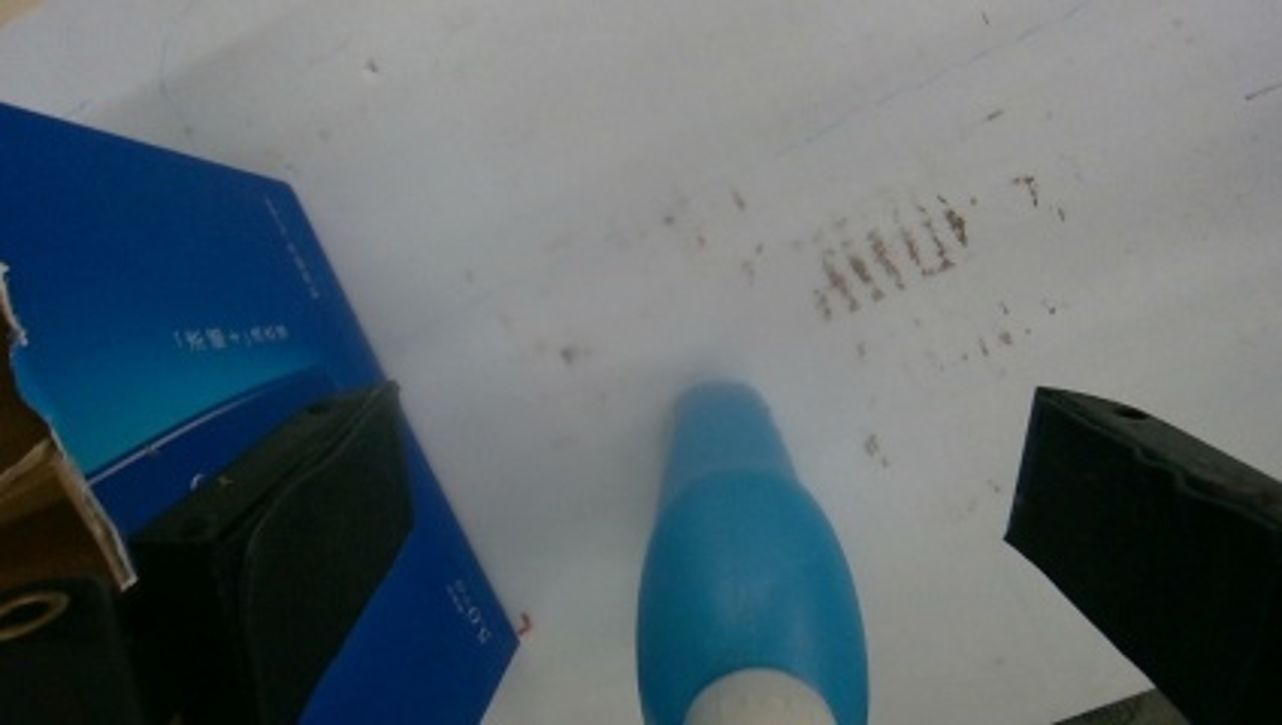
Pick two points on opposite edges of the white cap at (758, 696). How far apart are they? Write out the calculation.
Physical size ≈ 2.4 cm
Edge pixels: (699, 696), (820, 696)
Size in pixels = 820 - 699 = 121 px
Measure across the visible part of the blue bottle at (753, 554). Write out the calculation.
Physical size ≈ 4.4 cm
Edge pixels: (648, 554), (842, 554)
Size in pixels = 842 - 648 = 194 px
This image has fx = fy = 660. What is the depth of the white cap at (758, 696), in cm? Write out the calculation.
Distance from the camera = focal length × physical size / size in pixels = 660 × 2.4 / 121 = 13.1 cm
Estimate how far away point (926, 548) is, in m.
0.303
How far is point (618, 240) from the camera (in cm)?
29.4
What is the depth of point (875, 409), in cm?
29.7
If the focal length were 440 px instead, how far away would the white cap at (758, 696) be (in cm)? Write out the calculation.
Distance from the camera = focal length × physical size / size in pixels = 440 × 2.4 / 121 = 8.7 cm
